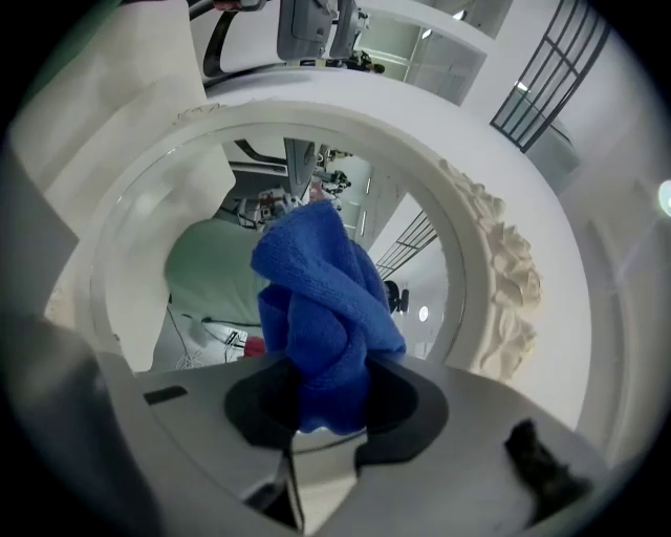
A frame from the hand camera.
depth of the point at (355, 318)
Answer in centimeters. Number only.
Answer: 8.0
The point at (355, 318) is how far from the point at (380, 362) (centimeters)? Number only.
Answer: 2.6
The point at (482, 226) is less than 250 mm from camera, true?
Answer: yes
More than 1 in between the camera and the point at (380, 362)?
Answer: yes
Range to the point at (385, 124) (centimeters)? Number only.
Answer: 20.2
